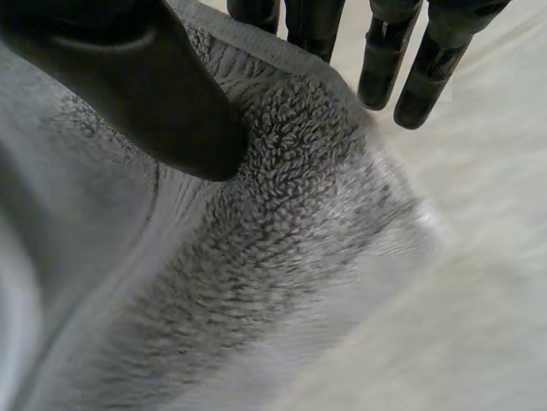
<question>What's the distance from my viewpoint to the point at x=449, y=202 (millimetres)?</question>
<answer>roughly 557 mm</answer>
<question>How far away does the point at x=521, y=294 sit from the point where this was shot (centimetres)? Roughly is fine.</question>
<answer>roughly 50 cm</answer>
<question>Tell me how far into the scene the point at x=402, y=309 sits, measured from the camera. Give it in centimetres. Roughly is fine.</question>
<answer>roughly 53 cm</answer>
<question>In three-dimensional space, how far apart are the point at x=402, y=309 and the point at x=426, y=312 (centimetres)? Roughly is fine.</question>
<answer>roughly 3 cm</answer>
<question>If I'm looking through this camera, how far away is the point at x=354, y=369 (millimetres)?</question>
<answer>roughly 521 mm</answer>
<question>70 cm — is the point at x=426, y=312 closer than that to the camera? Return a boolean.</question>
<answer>true</answer>
